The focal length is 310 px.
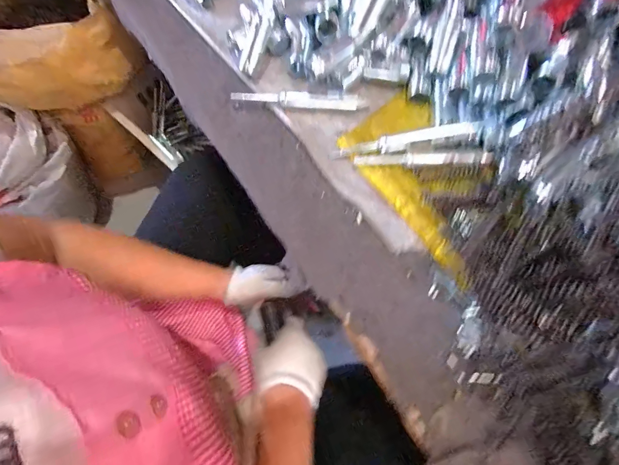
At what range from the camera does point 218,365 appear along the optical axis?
466 mm

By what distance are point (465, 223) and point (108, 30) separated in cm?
71.8

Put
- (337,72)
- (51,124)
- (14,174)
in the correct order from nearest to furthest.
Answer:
(337,72)
(14,174)
(51,124)

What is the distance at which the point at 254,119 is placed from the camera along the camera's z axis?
360mm

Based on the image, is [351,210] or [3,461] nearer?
[3,461]

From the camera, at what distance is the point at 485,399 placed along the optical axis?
287 mm

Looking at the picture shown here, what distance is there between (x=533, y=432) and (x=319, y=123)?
1.198 ft

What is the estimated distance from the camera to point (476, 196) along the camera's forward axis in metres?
0.327

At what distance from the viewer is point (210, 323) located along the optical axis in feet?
1.582

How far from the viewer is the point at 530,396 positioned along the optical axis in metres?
0.283

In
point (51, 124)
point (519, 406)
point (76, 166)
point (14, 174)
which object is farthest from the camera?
point (76, 166)

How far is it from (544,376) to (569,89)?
0.275 m

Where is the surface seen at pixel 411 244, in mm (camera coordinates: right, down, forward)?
(106, 12, 324)

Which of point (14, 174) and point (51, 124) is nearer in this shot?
point (14, 174)

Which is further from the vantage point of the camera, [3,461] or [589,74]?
[589,74]

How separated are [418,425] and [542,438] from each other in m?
0.107

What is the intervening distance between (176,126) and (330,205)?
0.645 meters

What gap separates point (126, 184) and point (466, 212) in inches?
39.02

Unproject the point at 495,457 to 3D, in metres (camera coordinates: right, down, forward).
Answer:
(0.162, 0.196, 0.272)

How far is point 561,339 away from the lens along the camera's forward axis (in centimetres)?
28.3

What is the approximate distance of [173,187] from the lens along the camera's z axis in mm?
507

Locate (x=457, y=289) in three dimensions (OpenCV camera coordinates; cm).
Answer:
(14.9, 5.7, 31.2)

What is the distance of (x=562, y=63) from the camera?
29.9cm
